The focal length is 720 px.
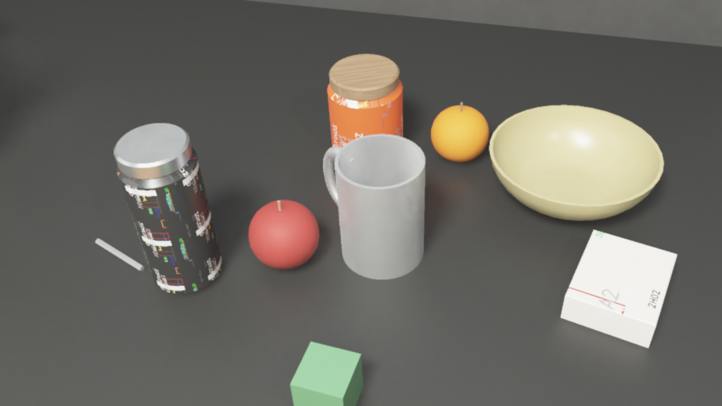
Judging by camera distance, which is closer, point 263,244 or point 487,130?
point 263,244

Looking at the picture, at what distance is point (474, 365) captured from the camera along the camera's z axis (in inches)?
22.08

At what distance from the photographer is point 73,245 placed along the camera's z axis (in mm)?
687

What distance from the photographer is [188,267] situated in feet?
1.991

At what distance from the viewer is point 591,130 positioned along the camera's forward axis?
0.741 meters

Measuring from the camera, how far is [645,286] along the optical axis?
57.7 centimetres

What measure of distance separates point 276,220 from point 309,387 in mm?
164

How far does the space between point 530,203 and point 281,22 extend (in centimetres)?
52.4

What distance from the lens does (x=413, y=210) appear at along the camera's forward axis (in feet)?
1.957

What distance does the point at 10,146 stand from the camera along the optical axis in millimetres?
818

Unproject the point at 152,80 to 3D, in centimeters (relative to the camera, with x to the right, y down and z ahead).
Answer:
(-26.6, -15.7, 91.6)

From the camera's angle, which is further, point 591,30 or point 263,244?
point 591,30

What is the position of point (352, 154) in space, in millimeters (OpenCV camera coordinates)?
(-7, -42, 623)

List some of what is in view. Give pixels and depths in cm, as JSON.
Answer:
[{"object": "jar", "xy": [168, 206], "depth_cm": 56.2}, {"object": "bowl", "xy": [575, 161], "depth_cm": 74.1}, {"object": "box", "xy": [619, 287], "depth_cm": 57.7}]

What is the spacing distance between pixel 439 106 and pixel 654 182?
0.278 m

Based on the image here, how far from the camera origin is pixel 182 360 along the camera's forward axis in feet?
1.893

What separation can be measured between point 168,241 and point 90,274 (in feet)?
0.397

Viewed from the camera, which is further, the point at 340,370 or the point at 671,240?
the point at 671,240
